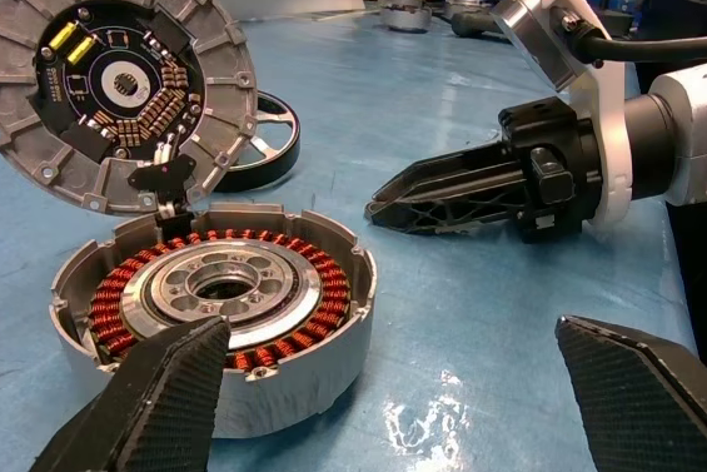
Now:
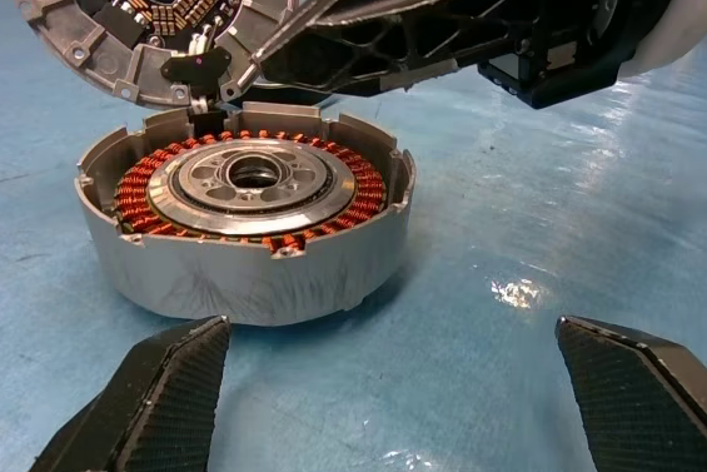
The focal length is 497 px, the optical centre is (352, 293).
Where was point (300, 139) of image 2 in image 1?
[265, 236]
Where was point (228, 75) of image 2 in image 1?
[193, 179]
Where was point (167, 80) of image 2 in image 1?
[134, 189]
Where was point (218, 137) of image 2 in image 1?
[186, 239]
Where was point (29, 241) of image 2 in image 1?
[0, 355]
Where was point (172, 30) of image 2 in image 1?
[137, 141]
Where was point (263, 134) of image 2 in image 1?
[229, 233]
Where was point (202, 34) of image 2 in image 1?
[166, 142]
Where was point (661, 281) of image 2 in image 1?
hidden
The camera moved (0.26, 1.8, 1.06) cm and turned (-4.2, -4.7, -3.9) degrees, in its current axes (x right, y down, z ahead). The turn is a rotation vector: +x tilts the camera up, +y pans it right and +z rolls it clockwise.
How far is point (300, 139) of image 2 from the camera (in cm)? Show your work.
Same point in image 1: (265, 236)
Lens distortion: small
Corrected for the turn = (265, 236) rotated by (4.2, 4.7, 3.9) degrees = (311, 195)
Shift in y = 195 - 139 = 56 px
Pixels from centre = 195 - 293 = -98 px
Depth = (focal length × move down - pixels from centre × move ahead) / shift = (497 × 1.8 - (-98) × 1.06) / 56 = (894.6 - (-103.88)) / 56 = 998.48 / 56 = 17.8 cm
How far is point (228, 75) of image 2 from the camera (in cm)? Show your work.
Same point in image 1: (193, 179)
Lens distortion: small
Corrected for the turn = (193, 179) rotated by (4.2, 4.7, 3.9) degrees = (243, 134)
Shift in y = 134 - 75 = 59 px
Pixels from centre = 134 - 293 = -159 px
Depth = (focal length × move down - pixels from centre × move ahead) / shift = (497 × 1.8 - (-159) × 1.06) / 59 = (894.6 - (-168.54)) / 59 = 1063.14 / 59 = 18.0 cm
